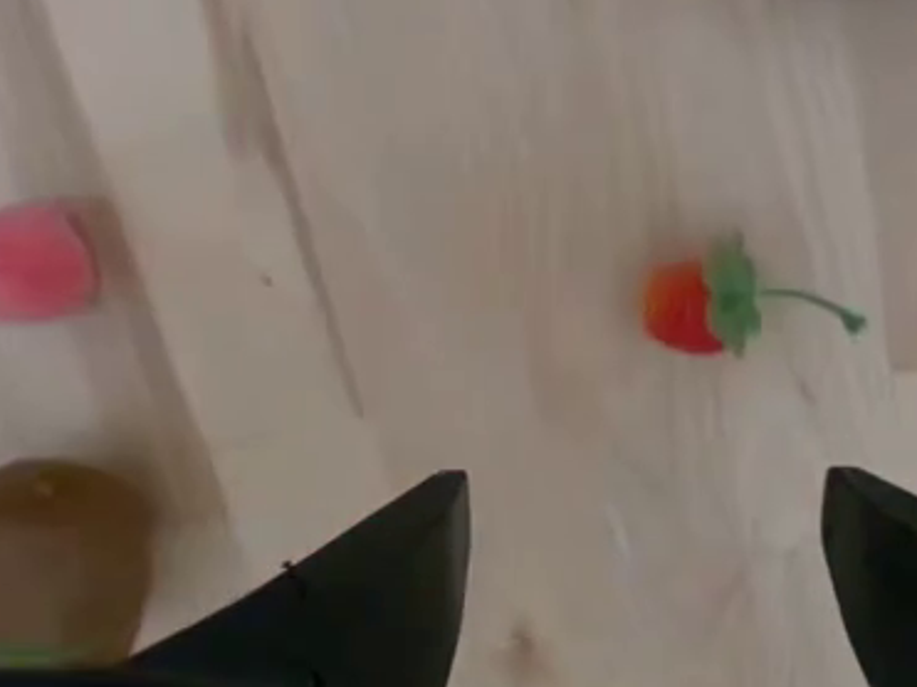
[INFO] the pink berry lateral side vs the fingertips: left
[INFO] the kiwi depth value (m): 0.19
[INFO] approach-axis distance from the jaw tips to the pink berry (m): 0.09
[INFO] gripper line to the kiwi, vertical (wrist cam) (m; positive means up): -0.06
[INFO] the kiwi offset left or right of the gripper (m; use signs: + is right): -0.14
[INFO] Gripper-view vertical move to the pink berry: up
